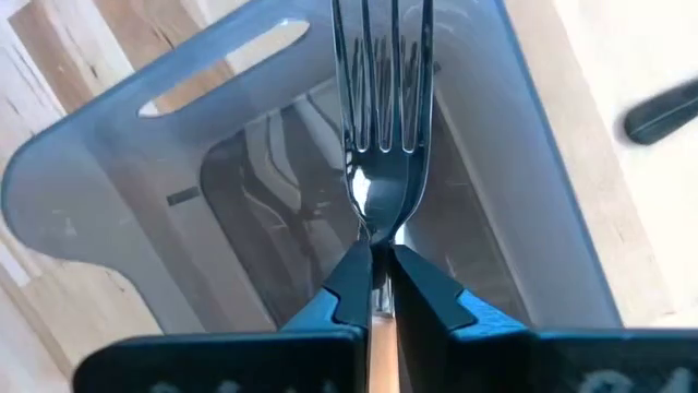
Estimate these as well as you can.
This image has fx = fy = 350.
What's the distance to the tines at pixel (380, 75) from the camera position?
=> 4.4 in
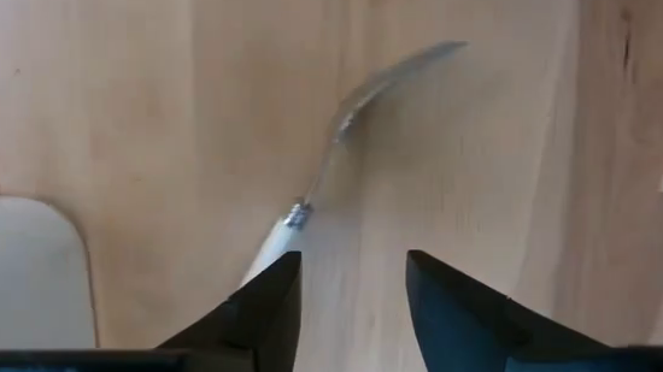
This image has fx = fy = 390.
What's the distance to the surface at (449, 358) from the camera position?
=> 3.1 in
